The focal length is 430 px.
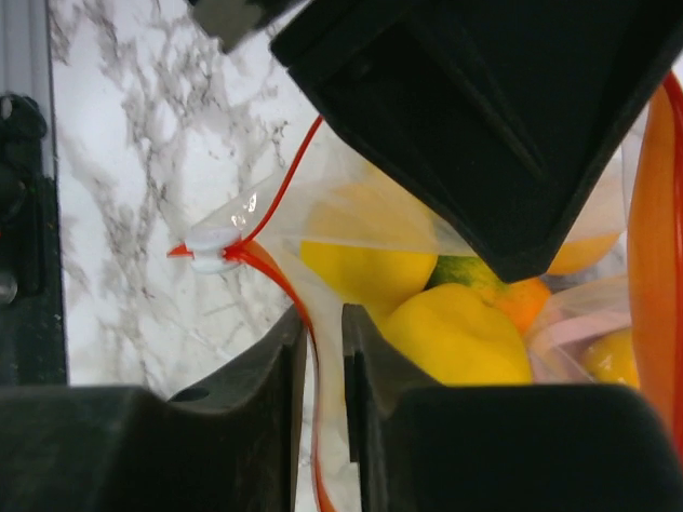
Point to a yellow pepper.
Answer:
[461,337]

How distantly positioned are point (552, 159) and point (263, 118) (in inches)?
12.75

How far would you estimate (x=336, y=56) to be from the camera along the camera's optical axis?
6.9cm

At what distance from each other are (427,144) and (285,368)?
56mm

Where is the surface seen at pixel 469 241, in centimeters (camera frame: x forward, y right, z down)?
(10.8, 3.3, -0.4)

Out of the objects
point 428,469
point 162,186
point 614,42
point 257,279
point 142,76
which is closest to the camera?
point 428,469

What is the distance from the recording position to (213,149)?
37.3 centimetres

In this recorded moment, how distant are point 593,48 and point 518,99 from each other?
0.55 inches

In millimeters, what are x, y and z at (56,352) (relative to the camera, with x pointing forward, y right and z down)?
(351, -236, 80)

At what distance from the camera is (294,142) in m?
0.363

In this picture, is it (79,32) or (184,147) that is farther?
(79,32)

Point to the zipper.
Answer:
(280, 283)

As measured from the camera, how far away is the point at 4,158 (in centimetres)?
38.4

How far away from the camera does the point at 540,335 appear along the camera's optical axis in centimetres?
22.6

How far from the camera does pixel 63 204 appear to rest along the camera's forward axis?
0.383 m

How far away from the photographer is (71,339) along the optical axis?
1.156ft

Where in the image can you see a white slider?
[216,247]

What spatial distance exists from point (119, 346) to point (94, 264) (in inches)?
3.01

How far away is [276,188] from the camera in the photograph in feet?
1.154

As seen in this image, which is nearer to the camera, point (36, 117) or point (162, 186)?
point (162, 186)
